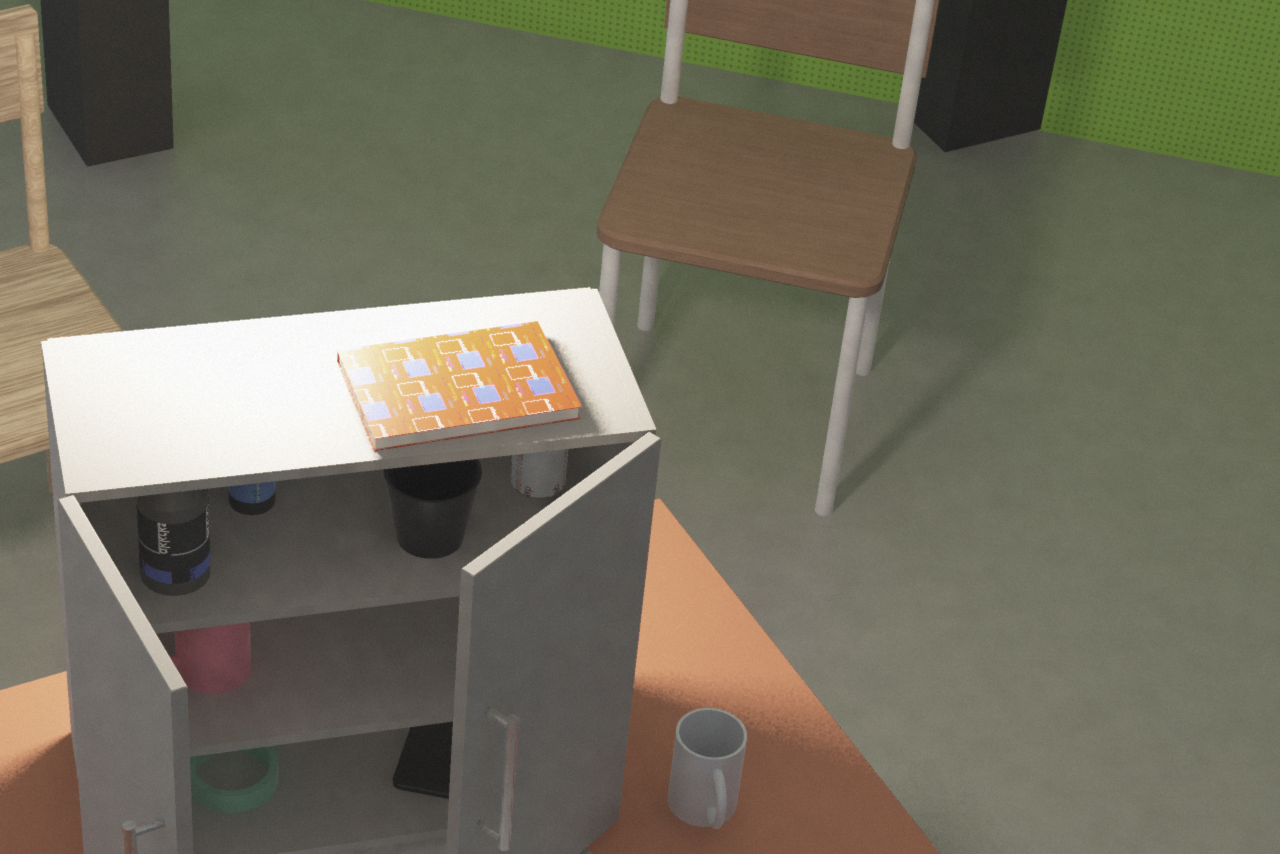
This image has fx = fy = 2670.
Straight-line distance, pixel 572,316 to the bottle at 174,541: 43cm.
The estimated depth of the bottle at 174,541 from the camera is 237cm.
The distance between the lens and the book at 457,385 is 239cm.
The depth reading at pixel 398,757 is 273cm.
